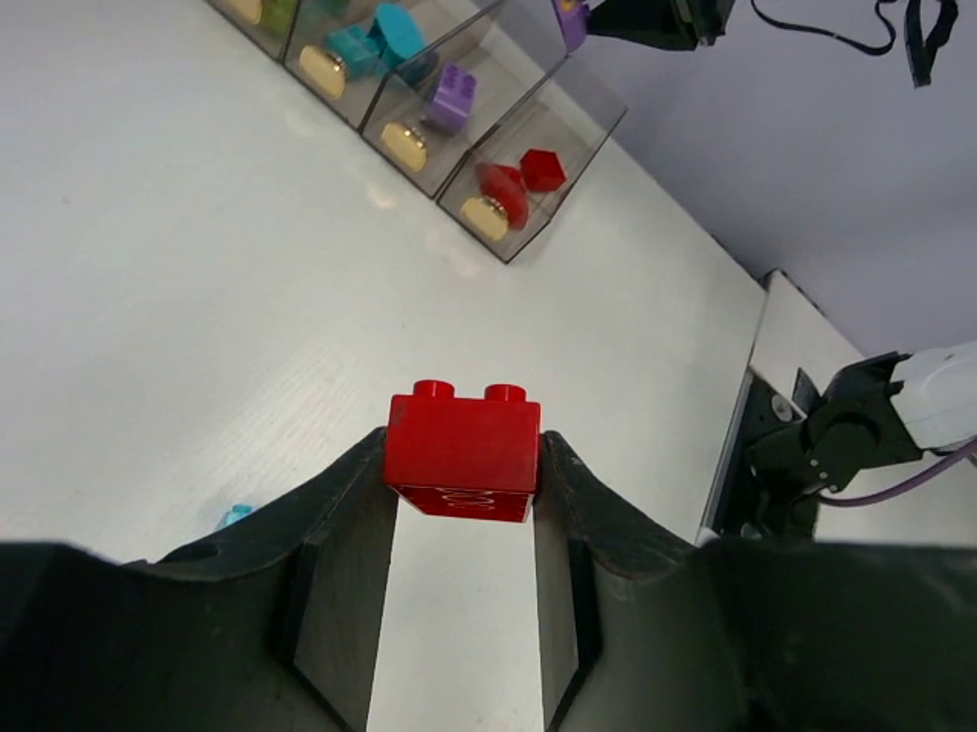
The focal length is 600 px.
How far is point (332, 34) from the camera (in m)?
0.423
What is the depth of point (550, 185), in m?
0.546
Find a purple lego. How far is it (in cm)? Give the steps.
Pixel: (452, 99)
Opposite edges: (434, 91), (472, 106)
Span in pixels = √((472 − 434)² + (106 − 91)²) = 41 px
True span ≈ 3.4 cm
Depth = focal length × true span / span in pixels = 600 × 3.4 / 41 = 49.8 cm
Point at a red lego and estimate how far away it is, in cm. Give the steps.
Pixel: (463, 456)
Opposite edges: (387, 442), (537, 455)
Span in pixels = √((537 − 387)² + (455 − 442)²) = 151 px
True span ≈ 3.1 cm
Depth = focal length × true span / span in pixels = 600 × 3.1 / 151 = 12.3 cm
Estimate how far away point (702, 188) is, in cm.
70.8
